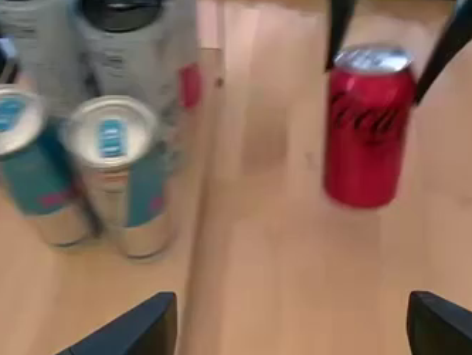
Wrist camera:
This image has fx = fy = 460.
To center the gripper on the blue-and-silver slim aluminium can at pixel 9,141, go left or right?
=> Left, no doubt.
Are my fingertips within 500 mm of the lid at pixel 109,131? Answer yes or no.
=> yes
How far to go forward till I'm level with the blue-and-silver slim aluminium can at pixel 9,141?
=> 16.6 cm ahead.
